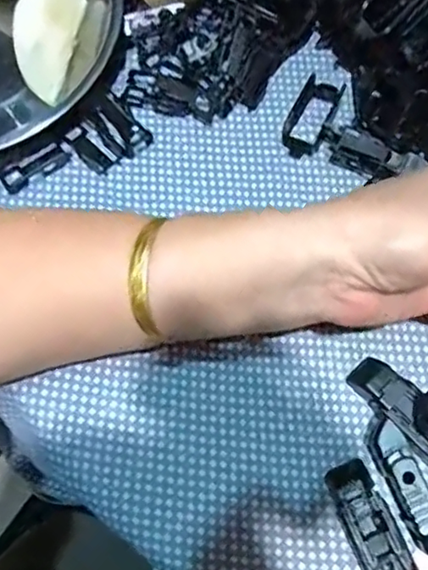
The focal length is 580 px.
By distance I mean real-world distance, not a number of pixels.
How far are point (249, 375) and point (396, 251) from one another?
0.108 m

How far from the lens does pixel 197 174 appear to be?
1.120 feet

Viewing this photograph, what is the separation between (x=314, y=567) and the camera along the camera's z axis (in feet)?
0.827

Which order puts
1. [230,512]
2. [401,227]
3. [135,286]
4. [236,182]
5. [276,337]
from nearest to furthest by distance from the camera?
[401,227] < [135,286] < [230,512] < [276,337] < [236,182]

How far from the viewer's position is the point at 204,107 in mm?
355

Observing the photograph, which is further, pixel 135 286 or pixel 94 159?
pixel 94 159

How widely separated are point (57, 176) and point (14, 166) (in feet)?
0.084

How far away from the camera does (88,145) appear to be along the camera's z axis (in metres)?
0.349

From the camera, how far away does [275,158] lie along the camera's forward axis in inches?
13.43

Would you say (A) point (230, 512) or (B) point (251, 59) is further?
(B) point (251, 59)

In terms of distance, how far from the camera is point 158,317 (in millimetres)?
243

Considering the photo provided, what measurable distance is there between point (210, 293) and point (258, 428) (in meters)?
0.085

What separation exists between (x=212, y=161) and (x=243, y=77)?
0.169 ft

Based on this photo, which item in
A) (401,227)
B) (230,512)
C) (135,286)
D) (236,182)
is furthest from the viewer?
(236,182)

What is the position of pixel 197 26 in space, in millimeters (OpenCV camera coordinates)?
(-8, -147, 357)

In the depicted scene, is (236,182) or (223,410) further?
(236,182)

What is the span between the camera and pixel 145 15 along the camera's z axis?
1.202ft

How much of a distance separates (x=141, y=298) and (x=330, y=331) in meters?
0.107

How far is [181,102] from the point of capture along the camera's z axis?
1.173 ft

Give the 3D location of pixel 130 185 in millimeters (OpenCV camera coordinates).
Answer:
(-45, -55, 341)

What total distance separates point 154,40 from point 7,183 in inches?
4.76

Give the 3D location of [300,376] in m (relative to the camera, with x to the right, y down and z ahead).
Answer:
(0.044, 0.046, 0.288)

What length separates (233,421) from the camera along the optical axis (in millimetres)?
281
